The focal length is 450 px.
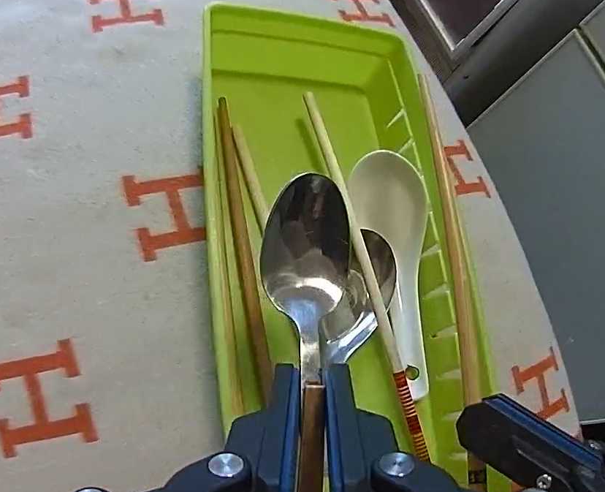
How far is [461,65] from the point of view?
2.310 feet

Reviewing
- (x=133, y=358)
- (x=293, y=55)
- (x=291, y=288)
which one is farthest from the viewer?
(x=293, y=55)

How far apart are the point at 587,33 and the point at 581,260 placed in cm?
35.3

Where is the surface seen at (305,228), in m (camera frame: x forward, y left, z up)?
(0.143, -0.001, 0.006)

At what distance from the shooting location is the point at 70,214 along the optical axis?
20.5 cm

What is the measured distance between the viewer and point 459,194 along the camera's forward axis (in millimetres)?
290

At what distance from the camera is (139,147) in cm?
22.9

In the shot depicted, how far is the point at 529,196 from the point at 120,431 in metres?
0.70

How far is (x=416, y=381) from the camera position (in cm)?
22.1

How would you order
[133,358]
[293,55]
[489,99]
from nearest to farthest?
[133,358] < [293,55] < [489,99]

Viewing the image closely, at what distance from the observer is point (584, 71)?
0.54 meters

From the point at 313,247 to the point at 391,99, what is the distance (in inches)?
6.42

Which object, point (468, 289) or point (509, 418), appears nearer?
point (509, 418)

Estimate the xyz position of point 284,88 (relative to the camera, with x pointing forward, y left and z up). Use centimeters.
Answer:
(27.0, 1.1, 9.8)

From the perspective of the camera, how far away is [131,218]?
0.21 metres

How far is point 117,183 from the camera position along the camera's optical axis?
0.22 meters

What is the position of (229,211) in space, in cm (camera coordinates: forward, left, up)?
(21.3, 3.5, 1.6)

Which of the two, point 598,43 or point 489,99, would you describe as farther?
point 489,99

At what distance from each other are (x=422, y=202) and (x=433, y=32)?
2.018ft

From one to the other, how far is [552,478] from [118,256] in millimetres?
205

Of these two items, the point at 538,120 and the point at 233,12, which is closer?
the point at 233,12

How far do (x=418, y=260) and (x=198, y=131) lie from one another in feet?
0.46

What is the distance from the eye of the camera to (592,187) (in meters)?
0.57
